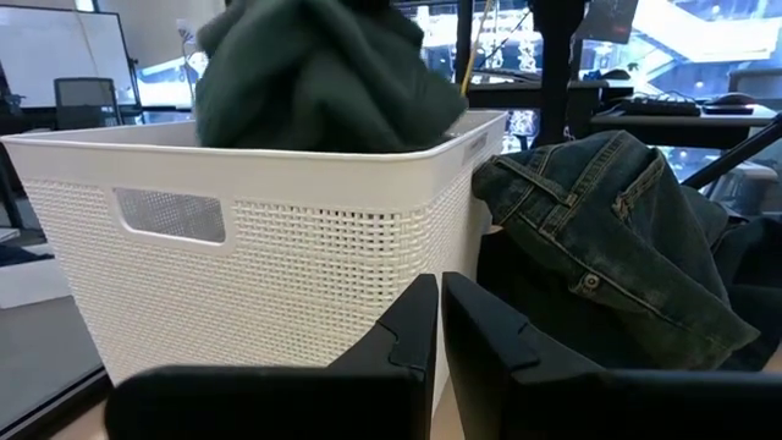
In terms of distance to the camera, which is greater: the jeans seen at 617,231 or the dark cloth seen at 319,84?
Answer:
the jeans
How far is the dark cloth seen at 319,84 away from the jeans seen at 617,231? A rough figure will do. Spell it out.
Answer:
twenty-two centimetres
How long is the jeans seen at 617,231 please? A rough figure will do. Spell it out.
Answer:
twenty-two centimetres
